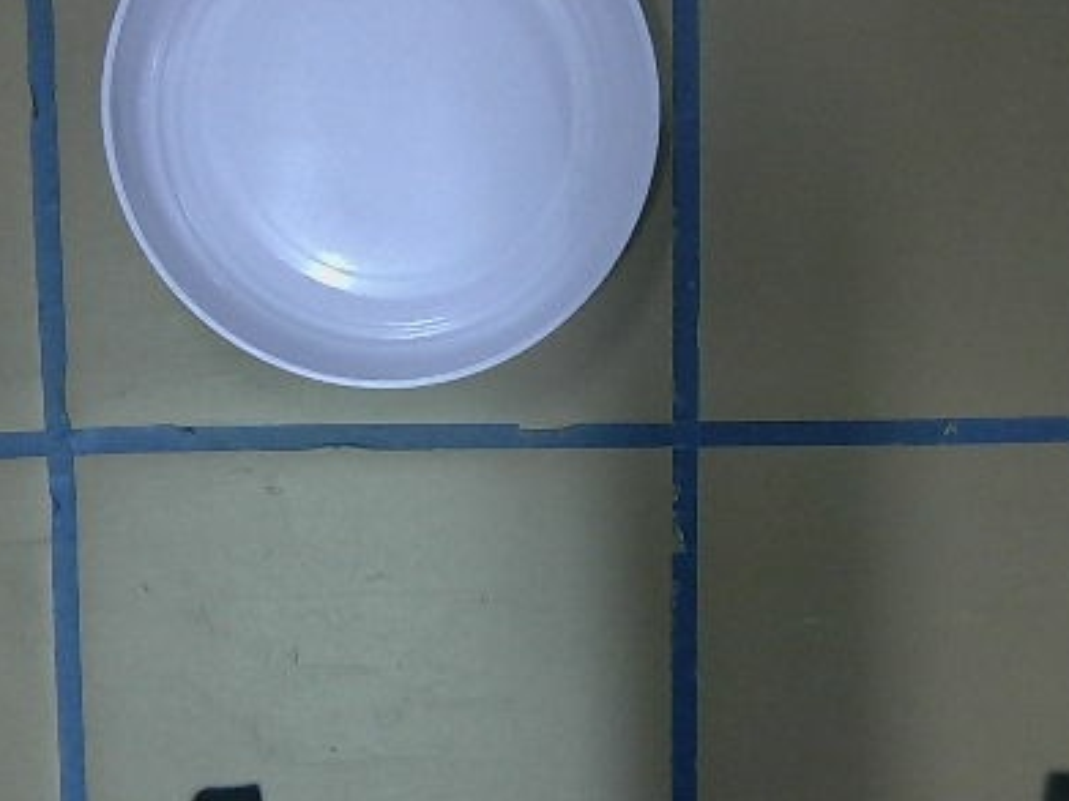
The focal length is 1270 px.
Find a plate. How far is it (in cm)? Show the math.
Pixel: (381, 61)
Opposite edges: (105, 106), (657, 106)
Span in pixels = 657 - 105 = 552 px
Actual span ~ 20.2 cm
Depth = focal length * actual span / span in pixels = 1270 * 20.2 / 552 = 46.5 cm
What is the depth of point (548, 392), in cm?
49.4
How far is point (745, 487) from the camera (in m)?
0.50
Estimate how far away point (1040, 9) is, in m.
0.48
